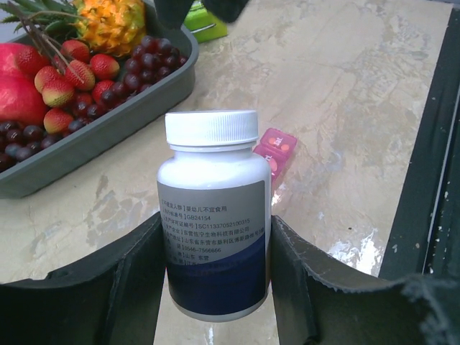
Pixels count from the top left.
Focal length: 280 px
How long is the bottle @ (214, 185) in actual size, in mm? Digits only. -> 86
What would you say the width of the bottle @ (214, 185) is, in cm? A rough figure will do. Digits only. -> 5
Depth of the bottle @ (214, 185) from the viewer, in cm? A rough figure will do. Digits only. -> 10
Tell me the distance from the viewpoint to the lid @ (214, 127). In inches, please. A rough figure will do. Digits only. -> 4
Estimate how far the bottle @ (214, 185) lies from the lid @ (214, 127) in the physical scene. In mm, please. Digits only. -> 21
